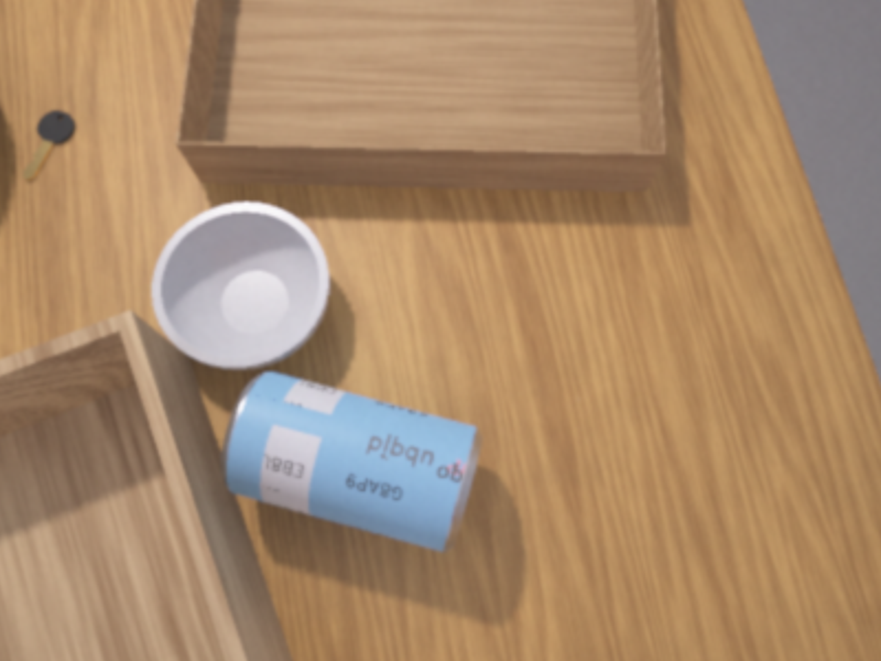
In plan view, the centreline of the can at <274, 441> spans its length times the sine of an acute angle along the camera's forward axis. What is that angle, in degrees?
15°

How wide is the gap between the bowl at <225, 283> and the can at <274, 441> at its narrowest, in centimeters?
0.8 centimetres

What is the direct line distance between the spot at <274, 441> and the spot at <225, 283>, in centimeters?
13.4 centimetres

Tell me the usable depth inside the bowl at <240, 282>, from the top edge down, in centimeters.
3.0 centimetres

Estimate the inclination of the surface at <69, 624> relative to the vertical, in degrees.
90°

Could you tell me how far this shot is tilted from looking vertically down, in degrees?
19°

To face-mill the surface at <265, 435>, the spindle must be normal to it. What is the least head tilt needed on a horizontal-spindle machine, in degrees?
84°

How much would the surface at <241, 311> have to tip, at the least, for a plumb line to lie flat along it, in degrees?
90°

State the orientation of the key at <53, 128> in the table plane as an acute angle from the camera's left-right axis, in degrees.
78°

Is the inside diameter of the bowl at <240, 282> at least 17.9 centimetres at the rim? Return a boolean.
false

